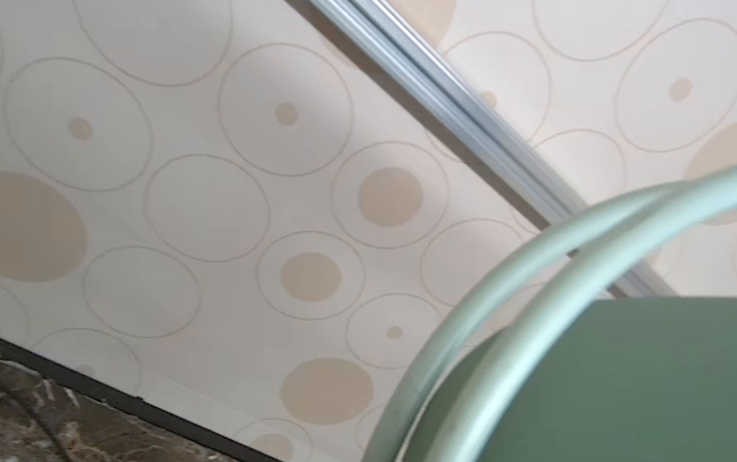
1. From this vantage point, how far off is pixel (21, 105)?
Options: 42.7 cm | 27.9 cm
42.7 cm
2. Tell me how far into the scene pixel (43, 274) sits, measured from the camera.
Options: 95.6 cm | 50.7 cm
50.7 cm
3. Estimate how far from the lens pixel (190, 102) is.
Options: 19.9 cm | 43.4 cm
43.4 cm
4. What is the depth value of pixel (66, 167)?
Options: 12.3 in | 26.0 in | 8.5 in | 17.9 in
17.9 in
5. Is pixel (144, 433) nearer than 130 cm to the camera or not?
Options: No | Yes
Yes
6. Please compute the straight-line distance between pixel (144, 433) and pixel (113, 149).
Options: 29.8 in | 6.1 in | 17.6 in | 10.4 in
10.4 in
